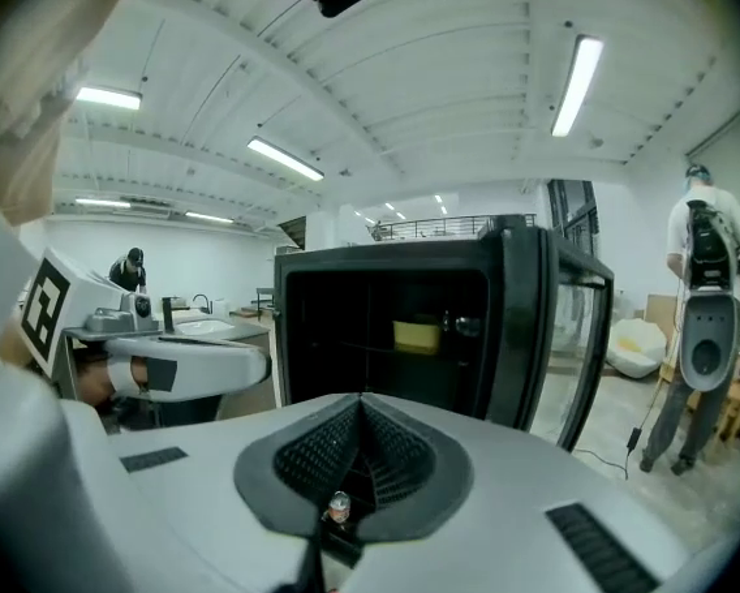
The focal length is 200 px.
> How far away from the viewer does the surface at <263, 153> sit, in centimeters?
197.1 centimeters or so.
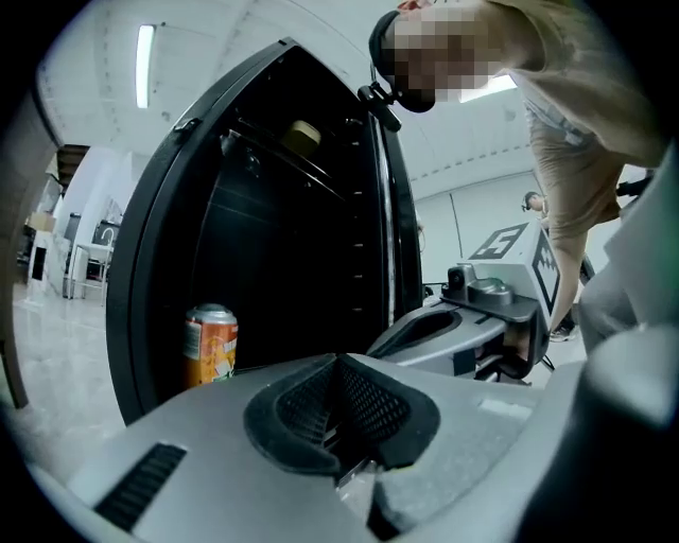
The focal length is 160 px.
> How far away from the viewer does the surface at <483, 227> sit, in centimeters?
218.6 centimeters or so.
